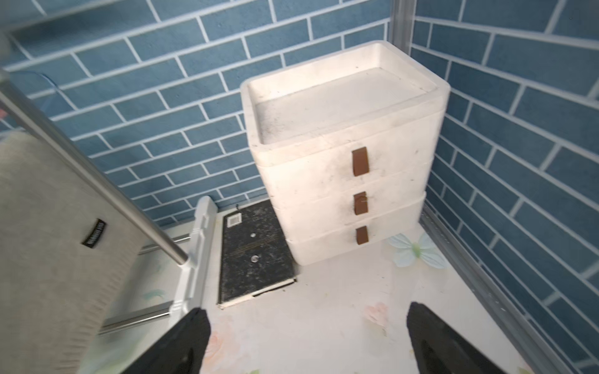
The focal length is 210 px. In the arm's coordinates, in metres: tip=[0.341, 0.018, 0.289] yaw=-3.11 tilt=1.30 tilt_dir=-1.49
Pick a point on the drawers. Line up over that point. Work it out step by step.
Drawers: at (307, 181)
Going straight down, the gripper lands: below the image
Offset right in the image ≈ -0.011 m
Offset up in the image ≈ 0.190 m
Image right, in the arm's axes = (cos(yaw), sin(yaw)) = (cos(-3.11), sin(-3.11)) = (-1.000, -0.032)
Image up, in the arm's axes = (-sin(yaw), cos(yaw)) = (0.032, -1.000)
Move = offset right · image right + offset up · image up = -0.011 · (-1.000, -0.032) + 0.190 · (0.032, -1.000) = (0.017, -0.190) m
New position = tip + move = (0.341, 0.018) + (0.017, -0.190) = (0.358, -0.172) m
Length of the move = √(0.017² + (-0.190)²) = 0.191 m
Already lined up (within 0.02 m)? 0.191 ≥ 0.02, so no
